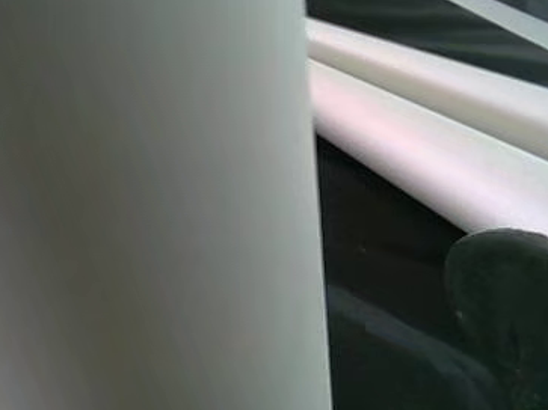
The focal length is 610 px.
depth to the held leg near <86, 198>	5cm.
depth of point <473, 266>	9cm.
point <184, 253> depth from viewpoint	5cm.
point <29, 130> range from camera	4cm.
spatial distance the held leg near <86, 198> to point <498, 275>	6cm.
